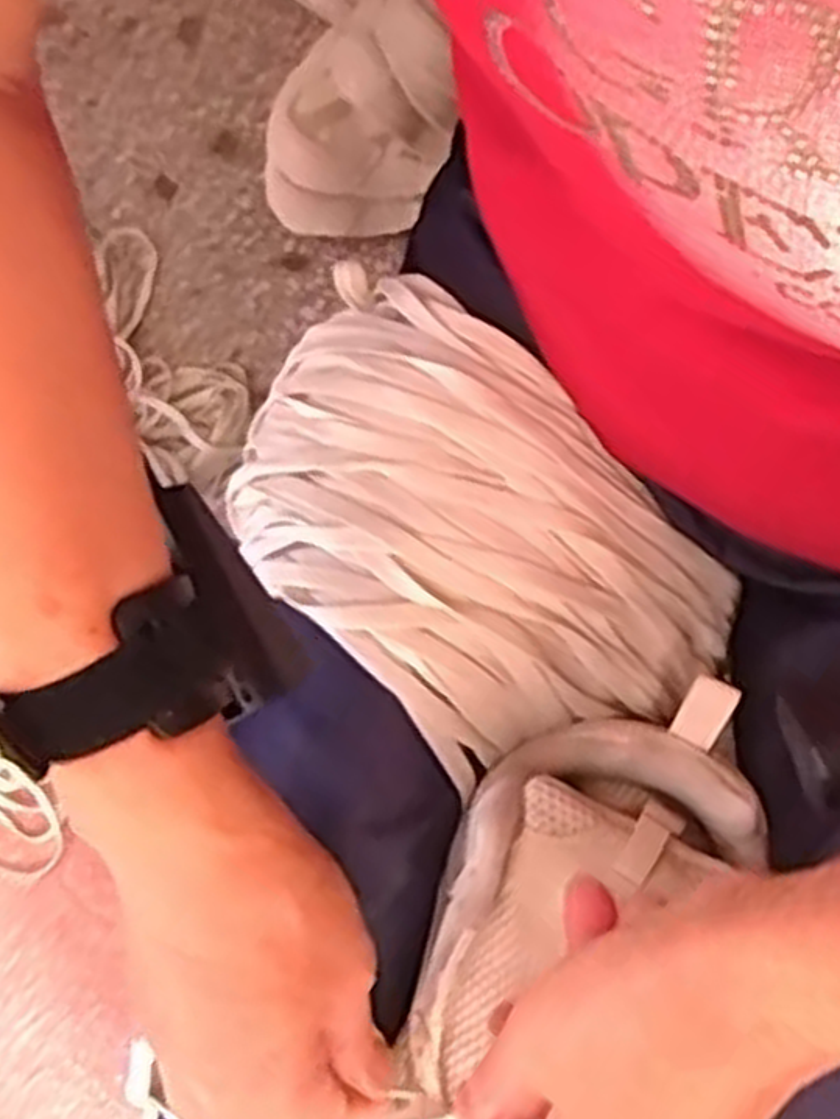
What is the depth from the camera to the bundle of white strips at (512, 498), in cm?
41.1
